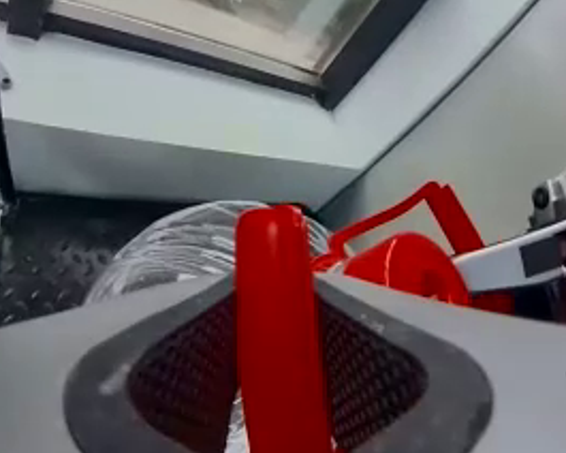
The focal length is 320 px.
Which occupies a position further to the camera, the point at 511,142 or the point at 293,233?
the point at 511,142

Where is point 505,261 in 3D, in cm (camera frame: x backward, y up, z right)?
(-18.8, -2.9, 13.7)

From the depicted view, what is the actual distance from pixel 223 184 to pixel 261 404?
2.364 feet

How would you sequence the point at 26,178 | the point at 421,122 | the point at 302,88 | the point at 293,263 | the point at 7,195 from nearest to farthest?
the point at 293,263 → the point at 7,195 → the point at 26,178 → the point at 421,122 → the point at 302,88

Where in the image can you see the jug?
[163, 253]

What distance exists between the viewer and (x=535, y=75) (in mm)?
559

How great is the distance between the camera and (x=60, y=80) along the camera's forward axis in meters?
0.509

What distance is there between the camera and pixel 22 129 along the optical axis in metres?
0.449

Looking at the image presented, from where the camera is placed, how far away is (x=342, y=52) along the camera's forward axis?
0.942 m

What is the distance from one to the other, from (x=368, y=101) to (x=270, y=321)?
952 millimetres

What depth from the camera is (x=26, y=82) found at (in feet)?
1.512

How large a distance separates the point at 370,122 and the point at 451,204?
0.765 metres

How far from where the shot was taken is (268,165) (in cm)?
78.3

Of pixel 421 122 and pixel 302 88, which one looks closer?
pixel 421 122

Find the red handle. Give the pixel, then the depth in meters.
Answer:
(280, 387), 0.105 meters

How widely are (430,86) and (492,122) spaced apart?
0.636ft

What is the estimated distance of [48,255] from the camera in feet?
1.853

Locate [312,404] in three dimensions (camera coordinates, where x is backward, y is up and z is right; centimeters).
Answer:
(-10.7, -5.9, 1.0)

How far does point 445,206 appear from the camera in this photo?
236mm
